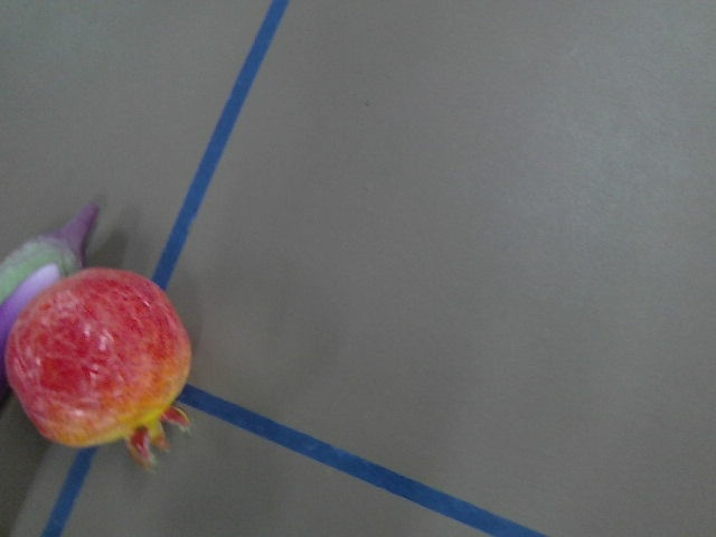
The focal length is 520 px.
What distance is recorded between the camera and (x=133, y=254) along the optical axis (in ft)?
0.97

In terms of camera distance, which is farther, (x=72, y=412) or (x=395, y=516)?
(x=395, y=516)

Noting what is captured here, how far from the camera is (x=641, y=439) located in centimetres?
26.1

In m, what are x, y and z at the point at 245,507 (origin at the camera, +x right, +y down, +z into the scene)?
(-0.057, 0.123, 0.263)

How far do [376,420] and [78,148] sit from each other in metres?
0.24

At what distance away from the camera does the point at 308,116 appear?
1.014 ft

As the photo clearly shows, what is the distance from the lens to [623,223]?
0.935 ft

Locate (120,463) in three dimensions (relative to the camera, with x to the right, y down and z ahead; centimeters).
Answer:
(-12.5, 10.3, 27.0)

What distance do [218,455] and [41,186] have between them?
0.19 m

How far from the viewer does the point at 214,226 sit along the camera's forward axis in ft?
0.97

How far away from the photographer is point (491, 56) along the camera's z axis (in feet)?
1.02

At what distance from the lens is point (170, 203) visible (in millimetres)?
301

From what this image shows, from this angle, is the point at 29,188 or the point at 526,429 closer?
the point at 526,429

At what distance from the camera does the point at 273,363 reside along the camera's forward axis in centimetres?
27.7

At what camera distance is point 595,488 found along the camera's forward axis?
0.26m

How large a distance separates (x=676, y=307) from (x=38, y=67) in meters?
0.40

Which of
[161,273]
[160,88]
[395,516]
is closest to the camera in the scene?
[395,516]

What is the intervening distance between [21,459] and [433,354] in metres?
0.23

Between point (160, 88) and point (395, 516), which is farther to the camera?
point (160, 88)

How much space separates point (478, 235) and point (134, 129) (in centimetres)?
21.4

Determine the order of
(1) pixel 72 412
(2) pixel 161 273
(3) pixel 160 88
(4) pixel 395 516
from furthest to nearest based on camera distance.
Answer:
(3) pixel 160 88
(2) pixel 161 273
(4) pixel 395 516
(1) pixel 72 412

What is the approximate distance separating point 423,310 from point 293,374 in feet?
0.26

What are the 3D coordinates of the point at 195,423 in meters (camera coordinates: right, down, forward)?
(-0.086, 0.083, 0.272)
